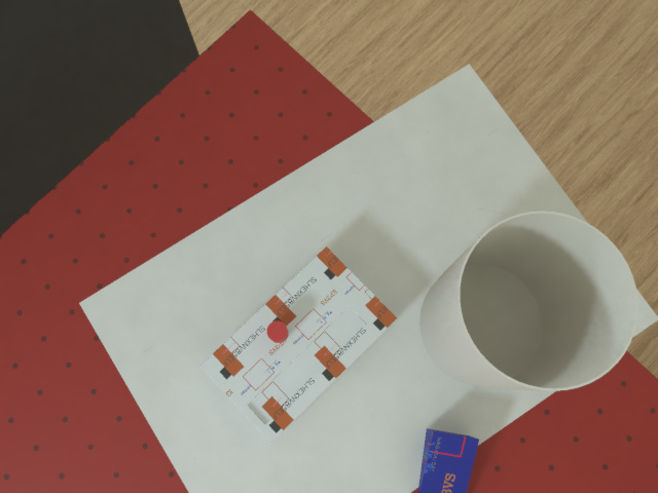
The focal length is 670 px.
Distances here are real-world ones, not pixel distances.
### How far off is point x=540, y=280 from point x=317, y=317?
22.6 cm.

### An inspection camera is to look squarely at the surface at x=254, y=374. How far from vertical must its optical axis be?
0 degrees.

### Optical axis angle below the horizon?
78 degrees.

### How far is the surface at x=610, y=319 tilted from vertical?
0 degrees.

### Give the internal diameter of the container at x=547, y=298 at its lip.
13.1 cm.

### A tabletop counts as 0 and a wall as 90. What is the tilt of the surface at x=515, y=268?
88 degrees.

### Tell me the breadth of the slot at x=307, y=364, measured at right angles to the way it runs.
2.6 cm.

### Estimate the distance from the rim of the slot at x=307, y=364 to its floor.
0.4 cm.

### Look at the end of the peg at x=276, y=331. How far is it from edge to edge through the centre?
1.9 cm.

